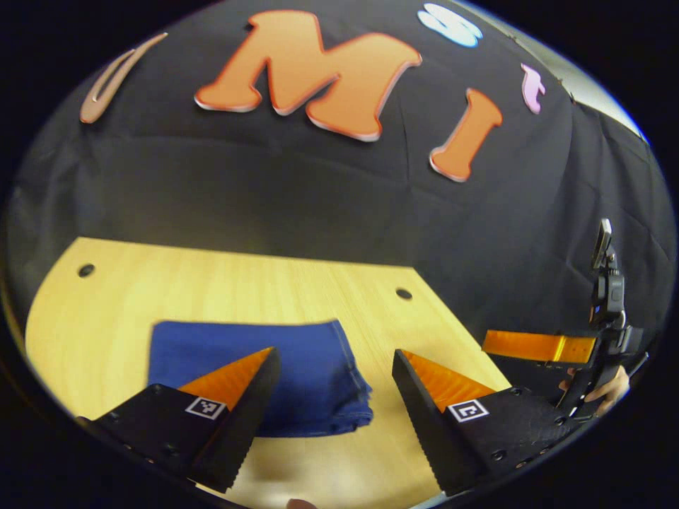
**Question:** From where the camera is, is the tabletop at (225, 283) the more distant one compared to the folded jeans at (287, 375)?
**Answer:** yes

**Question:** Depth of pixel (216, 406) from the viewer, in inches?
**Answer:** around 2.6 inches

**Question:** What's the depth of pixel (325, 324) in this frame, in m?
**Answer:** around 0.425 meters

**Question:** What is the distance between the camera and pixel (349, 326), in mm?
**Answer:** around 449 millimeters

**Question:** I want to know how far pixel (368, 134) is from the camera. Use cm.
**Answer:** around 36.9 centimeters

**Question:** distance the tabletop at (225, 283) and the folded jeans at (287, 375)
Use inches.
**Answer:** around 10.2 inches

